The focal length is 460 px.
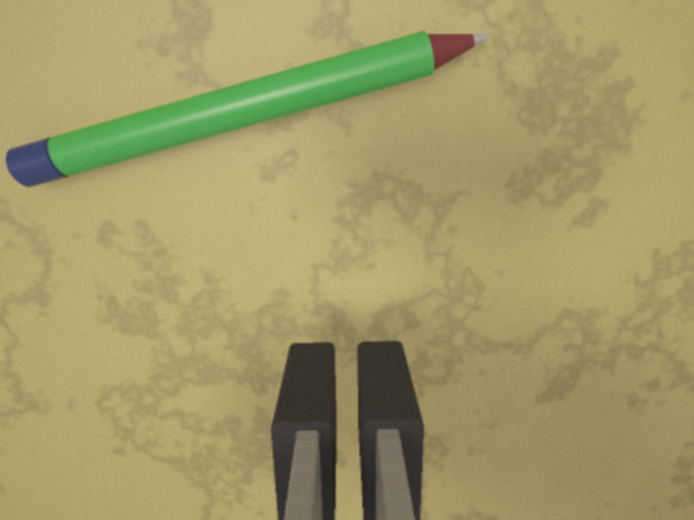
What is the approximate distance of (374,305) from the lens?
0.138m

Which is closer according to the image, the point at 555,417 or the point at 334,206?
the point at 334,206

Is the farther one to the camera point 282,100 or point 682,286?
point 682,286

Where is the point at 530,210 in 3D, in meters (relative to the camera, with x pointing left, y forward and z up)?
(-0.051, 0.130, 0.014)

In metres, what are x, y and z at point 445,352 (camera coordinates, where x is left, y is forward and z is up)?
(-0.031, 0.145, -0.029)

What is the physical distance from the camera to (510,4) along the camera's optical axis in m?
0.112

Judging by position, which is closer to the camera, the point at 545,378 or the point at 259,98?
the point at 259,98

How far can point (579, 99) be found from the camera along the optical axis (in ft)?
0.394

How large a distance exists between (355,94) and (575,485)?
0.154m

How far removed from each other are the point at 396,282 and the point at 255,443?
7.3 cm

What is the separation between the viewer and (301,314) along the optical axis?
0.455 ft

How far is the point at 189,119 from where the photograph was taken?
10.9 cm

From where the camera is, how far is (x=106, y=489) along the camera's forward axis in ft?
0.521

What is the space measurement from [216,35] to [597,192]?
0.108 meters

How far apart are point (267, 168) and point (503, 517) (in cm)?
15.0

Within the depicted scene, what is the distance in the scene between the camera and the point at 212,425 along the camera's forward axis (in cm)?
15.1

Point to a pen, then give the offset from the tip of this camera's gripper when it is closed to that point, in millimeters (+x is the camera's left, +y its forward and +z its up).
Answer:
(236, 106), offset (26, -3, 66)

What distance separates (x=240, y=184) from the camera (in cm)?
12.5
